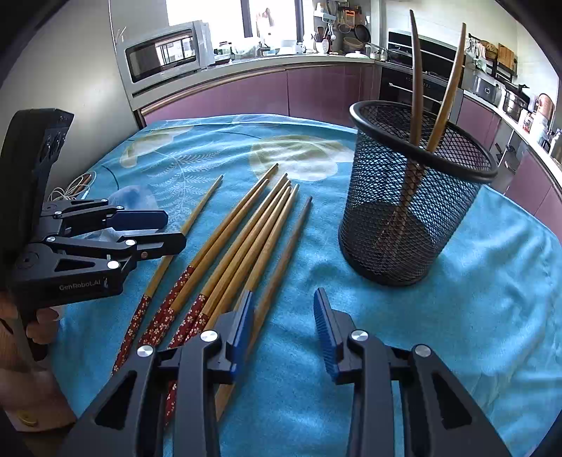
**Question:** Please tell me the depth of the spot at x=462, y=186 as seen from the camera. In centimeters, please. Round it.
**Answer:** 7

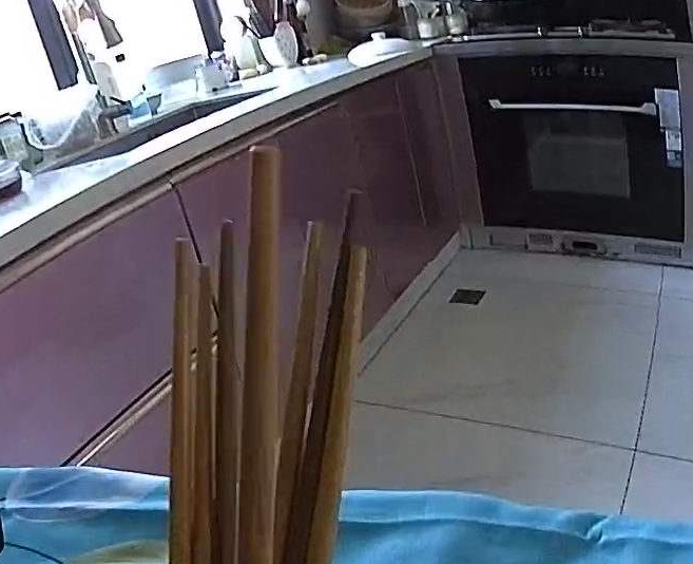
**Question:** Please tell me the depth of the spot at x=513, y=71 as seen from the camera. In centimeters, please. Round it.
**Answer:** 212

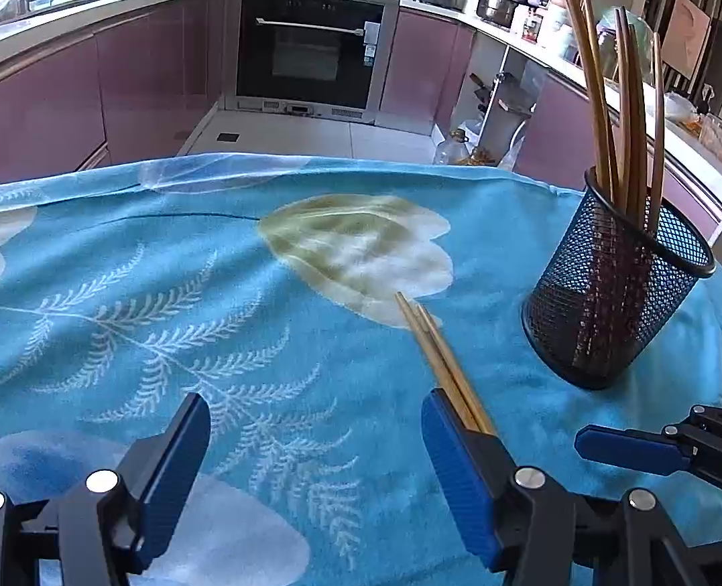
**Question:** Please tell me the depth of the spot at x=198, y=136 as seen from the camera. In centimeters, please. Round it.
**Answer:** 186

